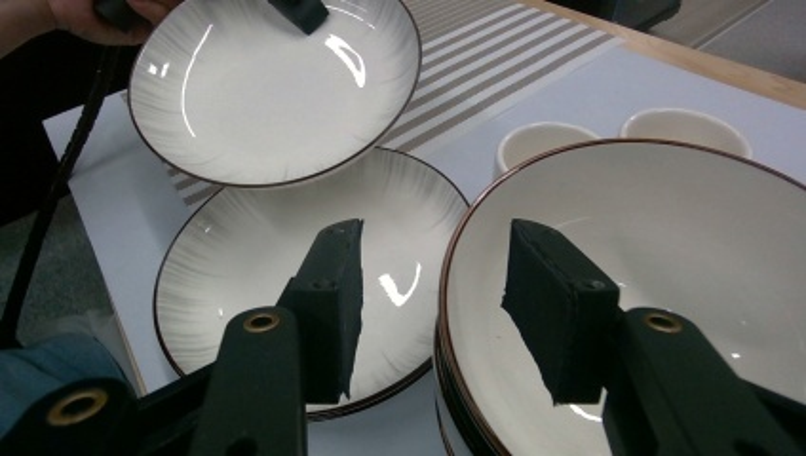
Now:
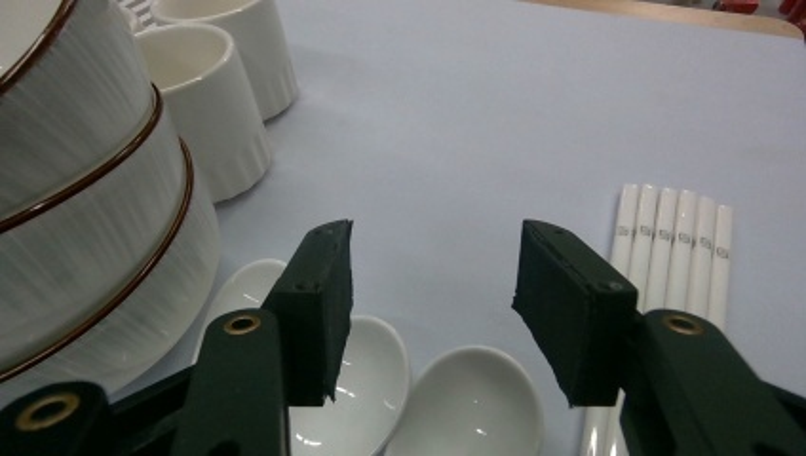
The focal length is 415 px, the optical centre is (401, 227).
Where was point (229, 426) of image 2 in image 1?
on the gripper
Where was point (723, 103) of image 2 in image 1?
out of view
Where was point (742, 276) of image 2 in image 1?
out of view
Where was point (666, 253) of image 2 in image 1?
out of view
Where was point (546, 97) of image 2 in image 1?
out of view
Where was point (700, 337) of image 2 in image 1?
on the gripper
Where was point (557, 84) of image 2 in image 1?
out of view
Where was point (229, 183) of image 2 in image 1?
hidden
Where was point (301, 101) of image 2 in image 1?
hidden
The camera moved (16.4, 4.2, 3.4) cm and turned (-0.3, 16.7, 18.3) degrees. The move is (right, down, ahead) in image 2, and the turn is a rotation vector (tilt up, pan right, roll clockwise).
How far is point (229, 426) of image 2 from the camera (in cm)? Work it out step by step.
In image 1: it moves with the camera, so can't triangulate
Estimated depth ≈ 5.1 cm
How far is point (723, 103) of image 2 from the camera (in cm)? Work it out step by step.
In image 1: out of view, so can't triangulate
Estimated depth ≈ 24.3 cm
